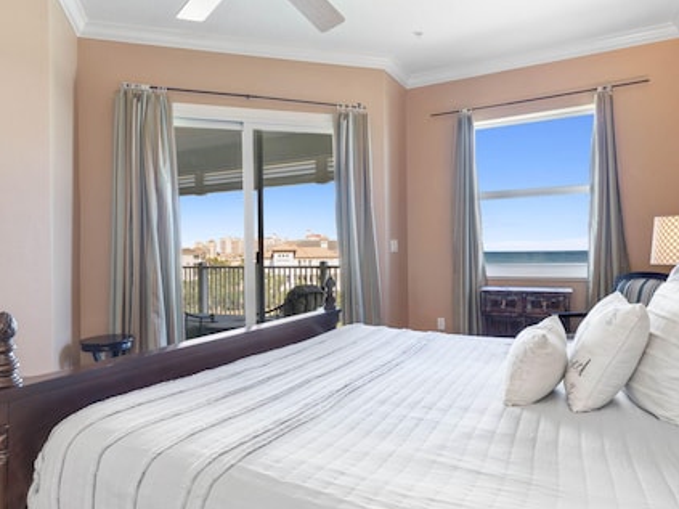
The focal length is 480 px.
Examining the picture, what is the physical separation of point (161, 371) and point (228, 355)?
0.33 metres

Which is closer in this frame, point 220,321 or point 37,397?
point 37,397

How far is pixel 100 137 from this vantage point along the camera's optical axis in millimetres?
3505

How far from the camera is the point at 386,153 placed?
4.40m

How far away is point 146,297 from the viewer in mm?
3455

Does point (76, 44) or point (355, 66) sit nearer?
point (76, 44)

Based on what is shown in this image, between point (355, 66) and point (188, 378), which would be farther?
point (355, 66)

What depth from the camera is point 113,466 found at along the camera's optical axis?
1041mm

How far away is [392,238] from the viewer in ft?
14.8

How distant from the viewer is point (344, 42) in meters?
3.98

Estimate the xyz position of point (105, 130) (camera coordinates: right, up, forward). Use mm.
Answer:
(-1751, 920, 3521)

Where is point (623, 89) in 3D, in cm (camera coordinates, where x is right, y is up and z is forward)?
(229, 134, 400)

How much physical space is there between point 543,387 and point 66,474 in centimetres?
128

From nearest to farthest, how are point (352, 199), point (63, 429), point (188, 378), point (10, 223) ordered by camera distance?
point (63, 429), point (188, 378), point (10, 223), point (352, 199)

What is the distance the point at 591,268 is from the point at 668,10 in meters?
1.95

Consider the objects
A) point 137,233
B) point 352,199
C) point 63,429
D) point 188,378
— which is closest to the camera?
point 63,429

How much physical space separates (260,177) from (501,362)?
281 cm

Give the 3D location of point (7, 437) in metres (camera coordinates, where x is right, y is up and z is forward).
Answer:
(-0.83, -0.46, 1.15)

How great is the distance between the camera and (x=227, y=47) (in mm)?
3880

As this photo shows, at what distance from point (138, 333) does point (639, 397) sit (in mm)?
3092

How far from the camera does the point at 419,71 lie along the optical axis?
15.3ft

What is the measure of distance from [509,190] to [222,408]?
4017 millimetres

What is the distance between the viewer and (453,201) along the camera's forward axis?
4.52 meters
